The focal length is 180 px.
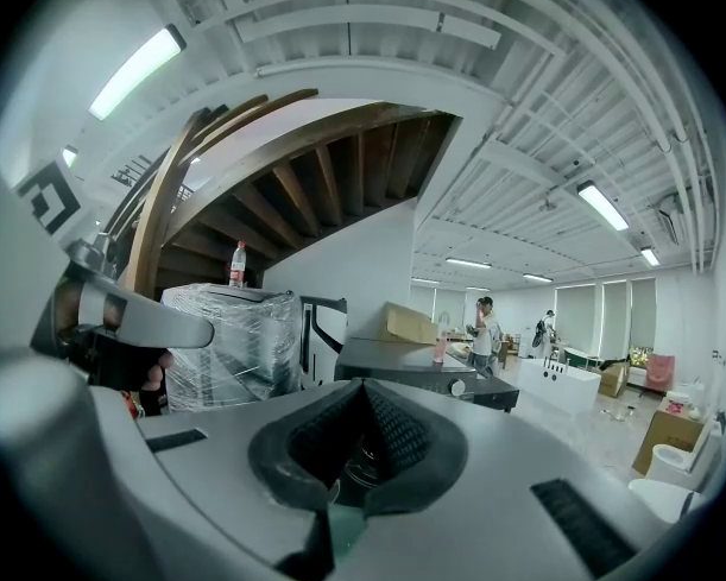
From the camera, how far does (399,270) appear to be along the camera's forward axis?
2.126 meters

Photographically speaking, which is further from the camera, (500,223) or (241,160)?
(500,223)

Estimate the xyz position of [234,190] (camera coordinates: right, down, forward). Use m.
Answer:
(-0.722, -0.563, 0.809)

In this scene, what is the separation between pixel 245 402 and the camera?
0.606 m

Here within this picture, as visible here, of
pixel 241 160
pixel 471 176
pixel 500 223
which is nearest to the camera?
pixel 241 160

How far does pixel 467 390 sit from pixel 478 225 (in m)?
2.966

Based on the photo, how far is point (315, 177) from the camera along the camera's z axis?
114.1 centimetres

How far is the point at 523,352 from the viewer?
407.1 centimetres

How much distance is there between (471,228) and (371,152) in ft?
7.999

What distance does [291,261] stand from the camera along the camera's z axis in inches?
79.27

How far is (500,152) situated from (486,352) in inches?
96.79

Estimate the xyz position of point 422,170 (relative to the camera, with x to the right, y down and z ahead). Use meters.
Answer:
(0.636, -1.292, 1.670)

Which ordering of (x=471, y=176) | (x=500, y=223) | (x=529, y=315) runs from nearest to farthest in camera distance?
(x=471, y=176), (x=500, y=223), (x=529, y=315)

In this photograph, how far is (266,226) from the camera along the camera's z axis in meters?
1.332

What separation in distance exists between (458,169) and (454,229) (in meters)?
1.639

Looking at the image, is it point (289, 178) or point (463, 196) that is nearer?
point (289, 178)

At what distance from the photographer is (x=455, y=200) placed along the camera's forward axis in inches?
84.81

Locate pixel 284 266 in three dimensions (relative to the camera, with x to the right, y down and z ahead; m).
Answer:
(-0.925, -0.281, 2.009)

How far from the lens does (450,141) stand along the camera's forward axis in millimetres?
1076

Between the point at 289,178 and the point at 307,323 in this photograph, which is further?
the point at 307,323

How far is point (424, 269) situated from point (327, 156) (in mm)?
4175

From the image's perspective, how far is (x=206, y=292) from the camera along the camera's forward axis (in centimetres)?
63.3

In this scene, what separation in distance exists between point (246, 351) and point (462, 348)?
218.80 inches
